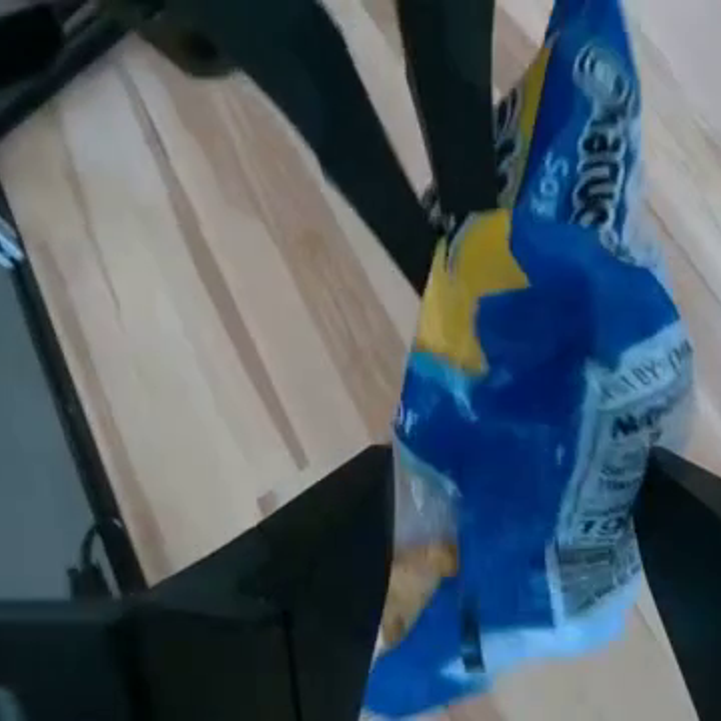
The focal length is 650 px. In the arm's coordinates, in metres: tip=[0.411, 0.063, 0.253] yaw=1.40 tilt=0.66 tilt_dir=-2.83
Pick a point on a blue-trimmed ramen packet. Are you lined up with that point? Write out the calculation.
Blue-trimmed ramen packet: pixel (549, 377)
Where the gripper would land if lowered straight down: (519, 472)
Error right in the picture ≈ 0.009 m
Error up in the picture ≈ 0.013 m
Picture right, in the arm's axes = (cos(yaw), sin(yaw)) = (cos(1.40), sin(1.40)) = (0.170, 0.985)
Picture up, in the arm's axes = (-sin(yaw), cos(yaw)) = (-0.985, 0.170)
Move = error right × picture right + error up × picture up = 0.009 × (0.170, 0.985) + 0.013 × (-0.985, 0.170) = (-0.011, 0.011) m
New position = tip + move = (0.411, 0.063) + (-0.011, 0.011) = (0.400, 0.074) m
Length of the move = √((-0.011)² + 0.011²) = 0.016 m
Lined up (within 0.02 m)? 0.016 < 0.02, so yes
